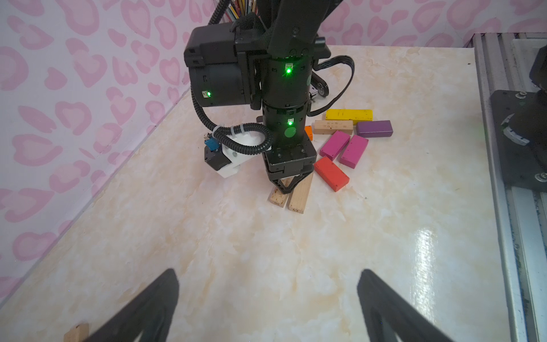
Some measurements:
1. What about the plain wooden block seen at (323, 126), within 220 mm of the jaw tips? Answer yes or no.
No.
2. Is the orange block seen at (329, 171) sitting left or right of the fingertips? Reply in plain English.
I'd say right.
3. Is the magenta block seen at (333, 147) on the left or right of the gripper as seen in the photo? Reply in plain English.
I'm going with right.
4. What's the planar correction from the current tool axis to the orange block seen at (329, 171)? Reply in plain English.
The alignment correction needed for the orange block seen at (329, 171) in the end effector's frame is 109 mm to the right and 68 mm down.
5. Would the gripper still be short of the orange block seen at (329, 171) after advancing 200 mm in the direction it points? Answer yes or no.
Yes.
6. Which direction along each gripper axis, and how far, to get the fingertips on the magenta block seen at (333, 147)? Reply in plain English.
Move 124 mm to the right, 41 mm down and 278 mm forward.
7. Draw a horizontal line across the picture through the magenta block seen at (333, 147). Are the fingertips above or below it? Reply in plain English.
The fingertips appear below the magenta block seen at (333, 147) in the picture.
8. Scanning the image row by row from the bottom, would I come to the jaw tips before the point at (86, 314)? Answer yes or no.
No.
